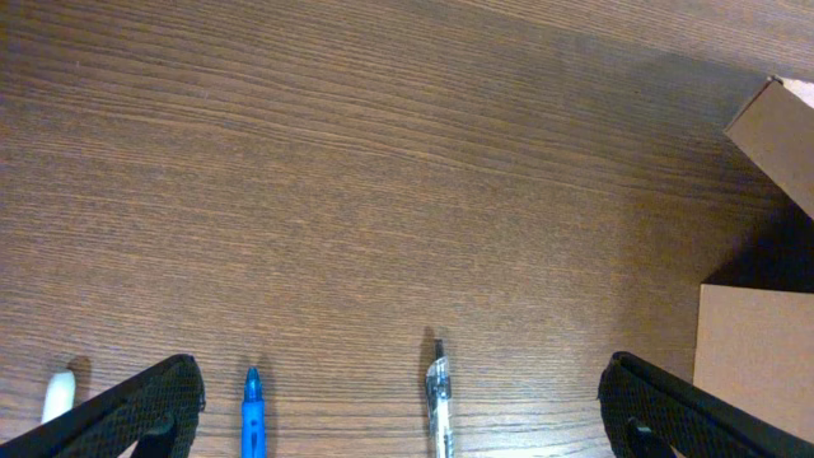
how much up/down does the arm need to go, in the gripper frame, to face the pen at [439, 383] straight on
A) down: 11.2 centimeters
B) up: 11.2 centimeters

A) down: 11.2 centimeters

left/right distance from the fingertips to the pen at [439, 383]

Right: 1.9 centimeters

If the hand keeps moving straight where it points, how far until the fingertips are level with the pen at [439, 383]?
A) 10.4 centimeters
B) 22.0 centimeters

A) 10.4 centimeters

